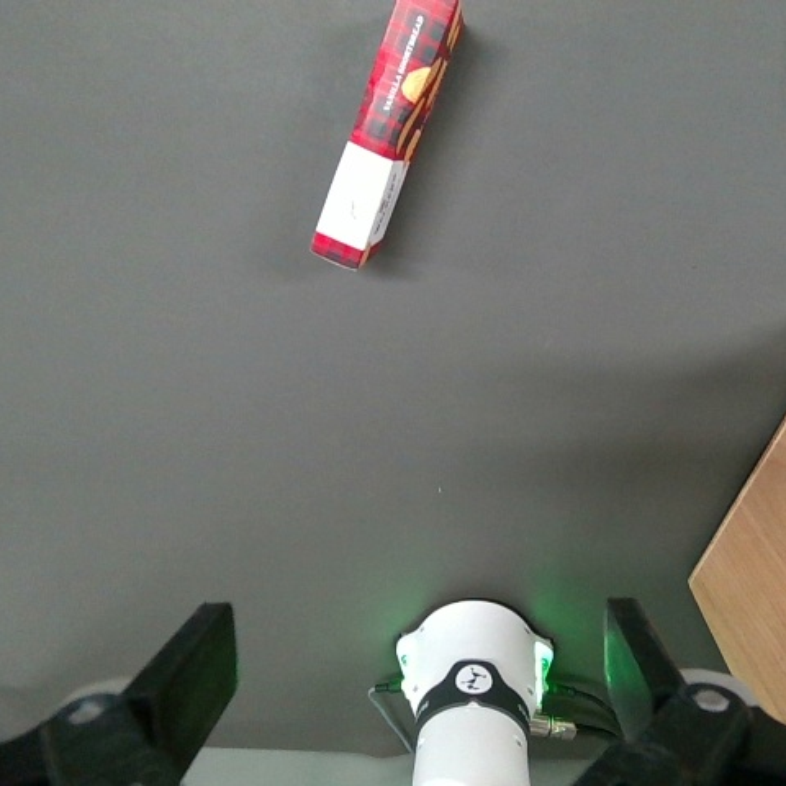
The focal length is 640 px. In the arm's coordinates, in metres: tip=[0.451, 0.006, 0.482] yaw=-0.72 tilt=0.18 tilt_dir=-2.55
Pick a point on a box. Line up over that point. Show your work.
Box: pixel (390, 135)
Spot straight below the gripper: (470, 288)
Offset right in the picture ≈ -0.057 m
Offset up in the picture ≈ 0.133 m
Picture right, in the arm's axes = (cos(yaw), sin(yaw)) = (cos(-0.72), sin(-0.72)) = (0.752, -0.659)
Picture up, in the arm's axes = (-sin(yaw), cos(yaw)) = (0.659, 0.752)
Move = offset right × picture right + offset up × picture up = -0.057 × (0.752, -0.659) + 0.133 × (0.659, 0.752) = (0.045, 0.138) m
Goal = tip + move = (0.451, 0.006) + (0.045, 0.138) = (0.496, 0.144) m
Distance to move = √(0.045² + 0.138²) = 0.145 m
Lined up to begin with (within 0.02 m)? 0.145 ≥ 0.02, so no
